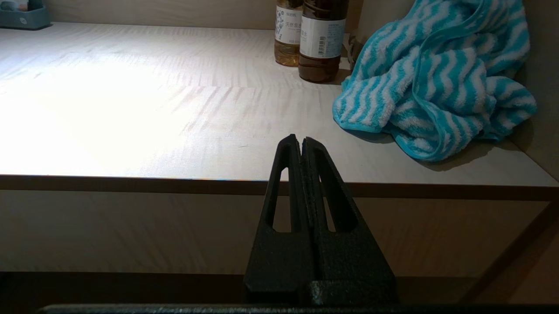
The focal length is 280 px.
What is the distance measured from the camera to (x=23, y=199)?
27.6 cm

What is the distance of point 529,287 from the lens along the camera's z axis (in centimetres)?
33.8

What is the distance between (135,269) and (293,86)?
1.096 ft

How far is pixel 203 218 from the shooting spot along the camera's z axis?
295mm

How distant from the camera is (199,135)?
324 mm

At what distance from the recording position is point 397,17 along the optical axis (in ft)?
1.27

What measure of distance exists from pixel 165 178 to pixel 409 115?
10.24 inches

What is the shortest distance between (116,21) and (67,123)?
47.7cm

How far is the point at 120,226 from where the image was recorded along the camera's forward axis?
30.3 cm

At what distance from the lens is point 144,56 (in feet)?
1.72

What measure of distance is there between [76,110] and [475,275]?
568 millimetres

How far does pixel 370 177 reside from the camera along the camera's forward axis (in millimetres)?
276

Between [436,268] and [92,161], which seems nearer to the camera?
[92,161]

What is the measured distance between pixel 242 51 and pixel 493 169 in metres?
0.46

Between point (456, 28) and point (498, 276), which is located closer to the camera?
point (456, 28)

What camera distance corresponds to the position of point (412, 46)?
322 millimetres

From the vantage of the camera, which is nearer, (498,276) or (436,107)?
(436,107)

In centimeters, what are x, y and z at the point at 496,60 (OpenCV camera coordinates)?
(23.6, -10.6, 30.3)

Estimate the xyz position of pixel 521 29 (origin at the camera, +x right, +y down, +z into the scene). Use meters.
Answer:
(0.261, -0.139, 0.300)

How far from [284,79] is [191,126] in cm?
18.8

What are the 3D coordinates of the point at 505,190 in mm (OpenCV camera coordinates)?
(225, 33, 277)
